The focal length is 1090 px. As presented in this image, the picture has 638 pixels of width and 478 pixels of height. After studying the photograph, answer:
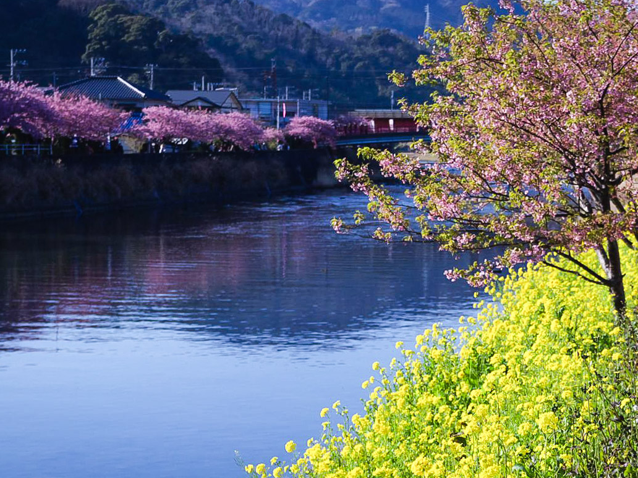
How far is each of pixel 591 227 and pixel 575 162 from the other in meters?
0.65

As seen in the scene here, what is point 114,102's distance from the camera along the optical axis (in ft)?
247

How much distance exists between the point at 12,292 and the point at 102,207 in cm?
2443

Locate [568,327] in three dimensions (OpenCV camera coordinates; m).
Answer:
(2.65, 0.94, 11.57)

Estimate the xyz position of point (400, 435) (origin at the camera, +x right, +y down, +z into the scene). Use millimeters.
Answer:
(617, 1478, 8198)

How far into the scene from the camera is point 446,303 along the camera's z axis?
21915 millimetres

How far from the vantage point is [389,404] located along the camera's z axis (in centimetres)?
903

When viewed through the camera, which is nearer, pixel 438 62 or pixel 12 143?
pixel 438 62

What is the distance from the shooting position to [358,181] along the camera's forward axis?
12.1 meters

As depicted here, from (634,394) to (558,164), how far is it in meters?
3.88

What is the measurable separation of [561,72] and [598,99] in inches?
21.7

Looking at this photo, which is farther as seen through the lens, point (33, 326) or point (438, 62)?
point (33, 326)

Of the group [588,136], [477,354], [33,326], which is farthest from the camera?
[33,326]

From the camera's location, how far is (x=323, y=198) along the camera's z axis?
61.5 metres

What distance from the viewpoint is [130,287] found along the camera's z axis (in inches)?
987

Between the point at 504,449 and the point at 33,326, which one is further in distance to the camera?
the point at 33,326

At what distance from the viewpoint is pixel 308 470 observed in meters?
7.30

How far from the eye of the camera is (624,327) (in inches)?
394

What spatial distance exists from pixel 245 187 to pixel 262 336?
4458cm

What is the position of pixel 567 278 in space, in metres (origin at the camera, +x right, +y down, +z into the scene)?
(3.58, 0.57, 15.67)

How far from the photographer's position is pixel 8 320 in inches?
797

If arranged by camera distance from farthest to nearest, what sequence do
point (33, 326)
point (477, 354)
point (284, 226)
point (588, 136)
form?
point (284, 226), point (33, 326), point (477, 354), point (588, 136)

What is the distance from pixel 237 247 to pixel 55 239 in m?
6.28
